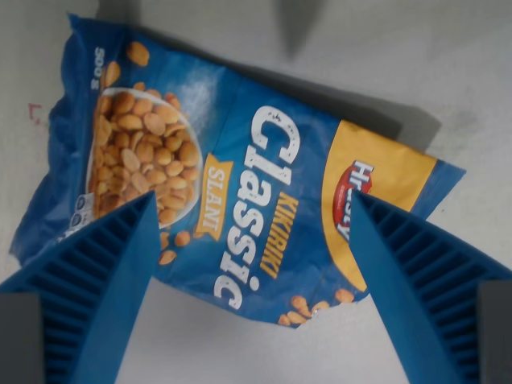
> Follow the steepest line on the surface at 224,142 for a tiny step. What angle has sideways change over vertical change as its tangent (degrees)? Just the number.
81
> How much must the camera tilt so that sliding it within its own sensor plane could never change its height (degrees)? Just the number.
22
